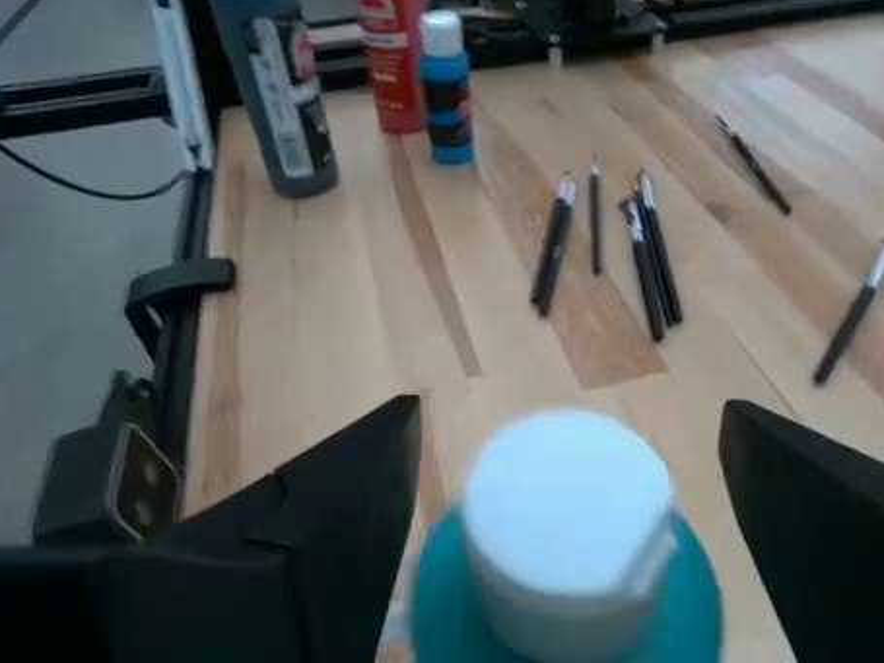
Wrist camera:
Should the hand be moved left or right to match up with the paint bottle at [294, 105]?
left
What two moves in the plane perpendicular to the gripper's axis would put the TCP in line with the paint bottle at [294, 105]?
left: 151 millimeters, then up: 40 millimeters
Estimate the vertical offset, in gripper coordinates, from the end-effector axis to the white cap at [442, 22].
up: 91 millimeters
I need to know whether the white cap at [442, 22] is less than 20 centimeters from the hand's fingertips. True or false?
false
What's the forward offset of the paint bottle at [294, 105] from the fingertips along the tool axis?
324 millimeters
